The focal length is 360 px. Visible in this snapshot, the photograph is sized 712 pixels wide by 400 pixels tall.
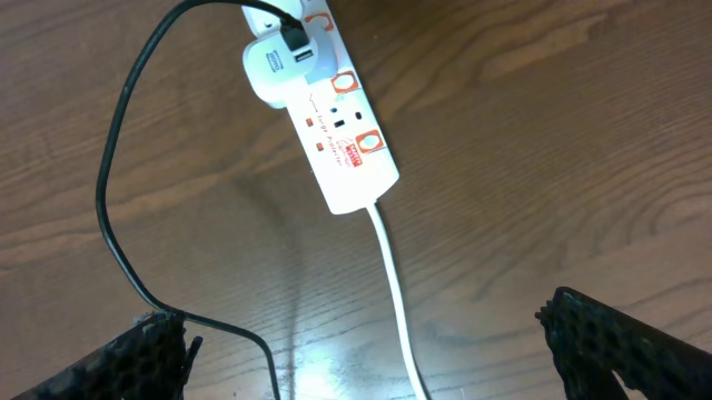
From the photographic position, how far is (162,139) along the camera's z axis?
0.327m

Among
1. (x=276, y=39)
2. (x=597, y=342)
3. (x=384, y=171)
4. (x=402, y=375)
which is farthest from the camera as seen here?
(x=402, y=375)

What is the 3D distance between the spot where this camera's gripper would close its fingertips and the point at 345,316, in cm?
23.8

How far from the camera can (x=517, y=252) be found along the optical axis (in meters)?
0.316

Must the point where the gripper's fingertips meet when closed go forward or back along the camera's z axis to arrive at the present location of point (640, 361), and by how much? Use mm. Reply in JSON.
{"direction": "back", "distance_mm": 31}

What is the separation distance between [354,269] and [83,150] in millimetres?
272

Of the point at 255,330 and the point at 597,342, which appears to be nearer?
the point at 597,342

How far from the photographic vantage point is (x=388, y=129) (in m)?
0.320

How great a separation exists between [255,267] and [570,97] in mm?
316

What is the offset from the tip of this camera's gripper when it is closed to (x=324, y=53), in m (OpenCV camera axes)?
(-0.021, -0.141, 0.171)

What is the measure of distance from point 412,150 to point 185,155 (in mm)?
205

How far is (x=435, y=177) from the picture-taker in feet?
1.044

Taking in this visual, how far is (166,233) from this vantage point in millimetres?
328

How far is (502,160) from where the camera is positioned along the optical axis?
316 mm

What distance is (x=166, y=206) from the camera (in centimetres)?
32.8

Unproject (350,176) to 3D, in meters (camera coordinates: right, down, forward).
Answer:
(-0.001, -0.018, 0.297)

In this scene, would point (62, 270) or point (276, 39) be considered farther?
point (62, 270)

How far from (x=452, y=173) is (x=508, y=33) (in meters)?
0.133

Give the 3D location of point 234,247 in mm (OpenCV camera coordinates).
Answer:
(-107, 44, 326)

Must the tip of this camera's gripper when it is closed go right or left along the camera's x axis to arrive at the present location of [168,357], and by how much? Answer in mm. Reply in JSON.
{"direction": "left", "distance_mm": 46}

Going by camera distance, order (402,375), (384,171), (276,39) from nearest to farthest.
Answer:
(276,39) < (384,171) < (402,375)

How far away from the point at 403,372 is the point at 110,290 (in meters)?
0.278

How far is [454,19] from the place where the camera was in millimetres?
317

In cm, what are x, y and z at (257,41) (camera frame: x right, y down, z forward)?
(-7.1, -11.7, 26.7)

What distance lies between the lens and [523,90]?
315 millimetres

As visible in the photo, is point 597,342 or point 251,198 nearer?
point 597,342

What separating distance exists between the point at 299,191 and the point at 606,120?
0.276 metres
